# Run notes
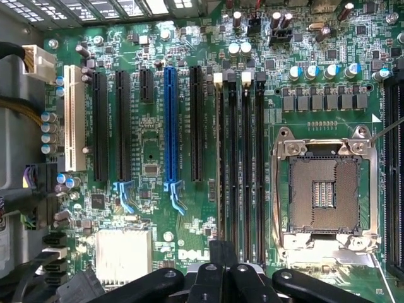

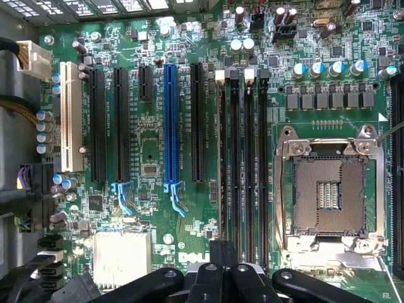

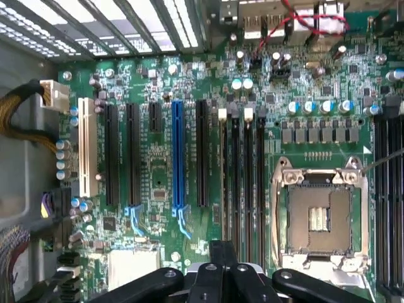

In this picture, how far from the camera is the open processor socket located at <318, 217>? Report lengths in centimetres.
20.5 cm
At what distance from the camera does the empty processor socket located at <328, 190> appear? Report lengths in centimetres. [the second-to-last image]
18.3 cm
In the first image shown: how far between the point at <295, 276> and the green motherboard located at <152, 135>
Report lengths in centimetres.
14.9 cm
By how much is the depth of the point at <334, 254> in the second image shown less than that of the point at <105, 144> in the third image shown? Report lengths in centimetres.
4.2 cm
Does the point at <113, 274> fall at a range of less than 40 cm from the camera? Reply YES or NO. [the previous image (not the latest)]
YES
